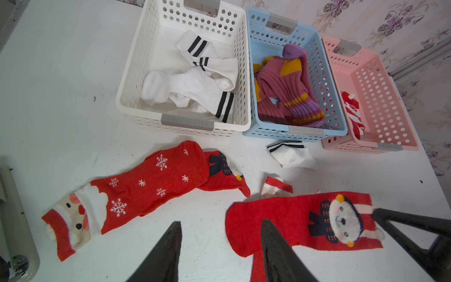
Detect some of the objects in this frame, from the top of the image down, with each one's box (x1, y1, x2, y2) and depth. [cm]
1. white plastic basket: [116, 0, 251, 137], 39.0 cm
2. blue plastic basket: [243, 8, 348, 141], 42.8 cm
3. white sock: [176, 31, 239, 91], 39.4 cm
4. pink plastic basket: [322, 36, 419, 154], 52.2 cm
5. white sock: [141, 67, 234, 123], 28.8 cm
6. red christmas sock: [342, 92, 365, 140], 45.8 cm
7. white sock: [267, 141, 317, 169], 33.6 cm
8. red christmas sock: [43, 141, 209, 261], 23.9 cm
9. red christmas sock: [198, 151, 250, 197], 28.3 cm
10. red christmas sock: [226, 192, 383, 282], 24.6 cm

